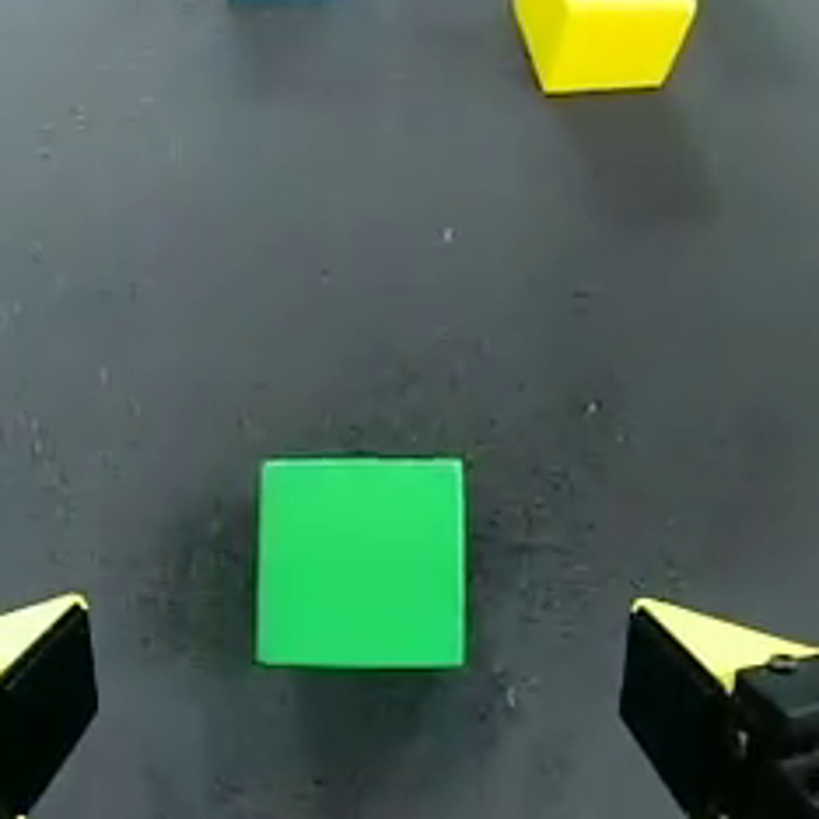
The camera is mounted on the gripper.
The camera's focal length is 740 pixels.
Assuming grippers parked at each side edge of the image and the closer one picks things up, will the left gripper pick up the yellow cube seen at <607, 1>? No
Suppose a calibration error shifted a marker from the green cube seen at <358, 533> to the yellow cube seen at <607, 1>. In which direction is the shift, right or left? Right
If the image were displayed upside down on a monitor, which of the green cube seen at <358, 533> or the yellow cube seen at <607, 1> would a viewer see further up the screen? The green cube
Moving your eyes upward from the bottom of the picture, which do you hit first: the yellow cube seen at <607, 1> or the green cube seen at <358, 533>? The green cube
